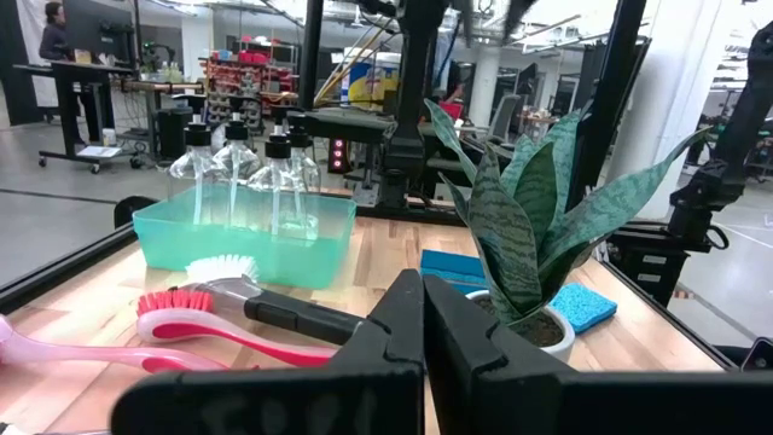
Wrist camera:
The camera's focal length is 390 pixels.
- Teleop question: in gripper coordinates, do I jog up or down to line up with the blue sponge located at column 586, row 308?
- down
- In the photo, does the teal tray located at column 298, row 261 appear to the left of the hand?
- yes
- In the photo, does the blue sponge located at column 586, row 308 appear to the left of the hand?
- no
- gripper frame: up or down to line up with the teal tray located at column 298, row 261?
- down
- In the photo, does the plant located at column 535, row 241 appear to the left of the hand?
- no
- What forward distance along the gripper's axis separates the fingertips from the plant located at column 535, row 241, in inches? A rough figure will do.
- 7 in
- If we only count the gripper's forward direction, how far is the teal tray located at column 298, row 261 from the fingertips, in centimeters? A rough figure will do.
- 33 cm
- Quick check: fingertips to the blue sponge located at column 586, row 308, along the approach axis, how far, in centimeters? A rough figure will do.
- 32 cm
